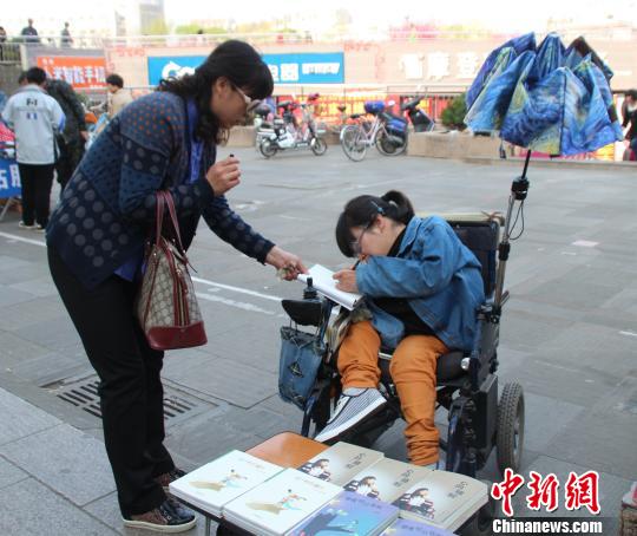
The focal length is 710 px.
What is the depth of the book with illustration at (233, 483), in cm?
220.9
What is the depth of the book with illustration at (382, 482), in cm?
225.0
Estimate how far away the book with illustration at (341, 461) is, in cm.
234.2
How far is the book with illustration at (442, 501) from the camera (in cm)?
213.7
